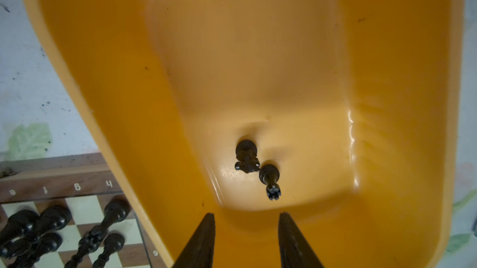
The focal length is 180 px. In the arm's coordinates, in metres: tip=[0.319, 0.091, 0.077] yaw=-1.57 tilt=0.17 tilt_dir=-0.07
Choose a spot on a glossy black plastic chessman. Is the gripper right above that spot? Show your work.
Glossy black plastic chessman: pixel (55, 218)
Going straight down, the gripper lands at: (244, 161)
Error right in the image: about -0.153 m
Error up in the image: about -0.034 m
Image right, in the arm's axes = (cos(yaw), sin(yaw)) = (cos(-1.57), sin(-1.57)) = (0.001, -1.000)
Image up, in the arm's axes = (-sin(yaw), cos(yaw)) = (1.000, 0.001)
Move = error right * image right + error up * image up = -0.153 * (0.001, -1.000) + (-0.034) * (1.000, 0.001) = (-0.034, 0.153) m
Target = tip + move = (0.319, 0.091) + (-0.034, 0.153) = (0.285, 0.244) m
Distance to move = sqrt((-0.034)^2 + 0.153^2) = 0.157 m
Lined up (within 0.02 m)? 0.157 >= 0.02, so no
